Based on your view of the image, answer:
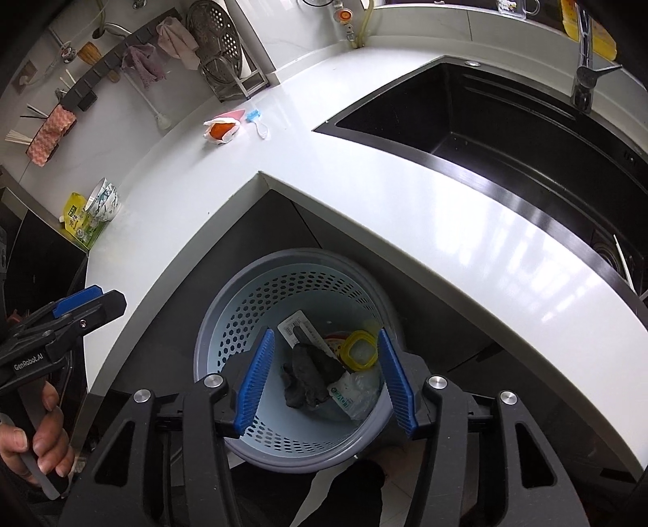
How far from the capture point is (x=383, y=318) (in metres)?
0.237

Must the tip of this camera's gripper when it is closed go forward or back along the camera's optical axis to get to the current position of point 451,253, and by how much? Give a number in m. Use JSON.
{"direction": "forward", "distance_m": 0.039}

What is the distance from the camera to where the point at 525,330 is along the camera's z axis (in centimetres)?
12.5

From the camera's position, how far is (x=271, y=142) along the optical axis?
0.332m

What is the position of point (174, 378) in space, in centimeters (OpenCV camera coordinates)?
(-30.0, 20.2, 39.9)

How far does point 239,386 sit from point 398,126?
1.514 feet

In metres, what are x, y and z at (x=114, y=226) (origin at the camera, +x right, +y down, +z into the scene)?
(-0.568, -0.133, 0.480)

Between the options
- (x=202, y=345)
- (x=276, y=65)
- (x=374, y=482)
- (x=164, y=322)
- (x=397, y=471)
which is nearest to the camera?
(x=202, y=345)

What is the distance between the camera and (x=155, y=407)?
6.1cm

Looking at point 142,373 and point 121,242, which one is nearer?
point 142,373

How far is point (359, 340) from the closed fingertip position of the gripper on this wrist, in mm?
314

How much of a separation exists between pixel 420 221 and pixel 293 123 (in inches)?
11.19

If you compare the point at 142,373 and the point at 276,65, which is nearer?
the point at 142,373

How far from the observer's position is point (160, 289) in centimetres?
29.2

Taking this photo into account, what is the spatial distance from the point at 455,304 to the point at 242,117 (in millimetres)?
541

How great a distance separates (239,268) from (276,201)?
0.121m

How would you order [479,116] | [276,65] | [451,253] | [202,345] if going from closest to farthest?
[451,253], [202,345], [479,116], [276,65]

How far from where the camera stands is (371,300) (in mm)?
259

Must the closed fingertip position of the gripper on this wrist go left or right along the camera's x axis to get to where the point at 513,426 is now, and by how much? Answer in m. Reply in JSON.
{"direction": "right", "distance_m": 0.058}

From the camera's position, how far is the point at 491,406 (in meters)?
0.066

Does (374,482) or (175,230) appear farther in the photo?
(374,482)

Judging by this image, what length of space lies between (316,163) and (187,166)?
1.090 ft

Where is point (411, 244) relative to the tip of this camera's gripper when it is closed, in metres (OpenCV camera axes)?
(0.065, -0.061, 0.054)

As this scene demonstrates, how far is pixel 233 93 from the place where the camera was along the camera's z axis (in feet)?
1.775

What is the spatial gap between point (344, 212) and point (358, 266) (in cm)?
7.3

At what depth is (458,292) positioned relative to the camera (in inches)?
6.20

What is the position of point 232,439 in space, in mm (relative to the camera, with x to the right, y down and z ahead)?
(-106, 186, 226)
